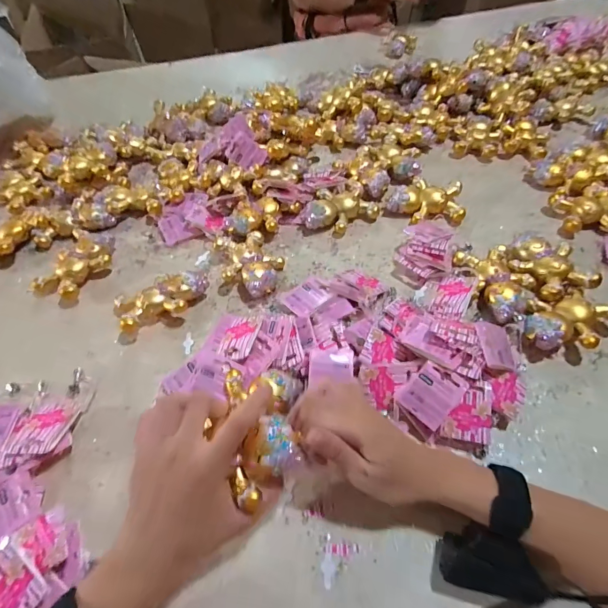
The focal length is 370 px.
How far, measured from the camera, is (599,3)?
1052mm

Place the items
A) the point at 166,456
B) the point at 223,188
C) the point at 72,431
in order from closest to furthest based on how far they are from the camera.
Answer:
the point at 166,456 < the point at 72,431 < the point at 223,188

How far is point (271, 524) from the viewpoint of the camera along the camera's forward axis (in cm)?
32.7

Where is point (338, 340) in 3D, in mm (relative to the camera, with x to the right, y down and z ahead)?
(37, 40, 403)

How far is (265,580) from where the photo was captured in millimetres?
304

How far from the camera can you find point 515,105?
2.165 ft

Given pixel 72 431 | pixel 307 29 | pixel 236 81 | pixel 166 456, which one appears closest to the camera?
pixel 166 456

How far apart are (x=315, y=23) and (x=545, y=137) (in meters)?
0.880

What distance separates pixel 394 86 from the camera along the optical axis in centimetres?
78.1

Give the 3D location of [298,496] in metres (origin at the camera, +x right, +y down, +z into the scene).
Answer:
(-0.005, 0.177, 0.341)

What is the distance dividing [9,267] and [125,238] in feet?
0.535

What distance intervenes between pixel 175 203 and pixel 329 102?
35.4 cm

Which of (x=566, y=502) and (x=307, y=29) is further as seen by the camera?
(x=307, y=29)

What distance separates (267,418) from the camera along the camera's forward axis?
0.951 ft

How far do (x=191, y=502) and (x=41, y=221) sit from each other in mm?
476

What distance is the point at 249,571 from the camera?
30.8 centimetres

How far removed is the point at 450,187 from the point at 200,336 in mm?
423

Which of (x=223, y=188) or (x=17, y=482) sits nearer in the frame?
(x=17, y=482)

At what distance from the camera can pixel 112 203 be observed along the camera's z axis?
0.556m

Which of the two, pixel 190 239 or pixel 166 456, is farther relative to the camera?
pixel 190 239

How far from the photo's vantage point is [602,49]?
0.808m

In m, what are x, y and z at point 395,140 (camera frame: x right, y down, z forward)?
(0.160, -0.288, 0.651)

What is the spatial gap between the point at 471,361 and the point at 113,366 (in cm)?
38.8
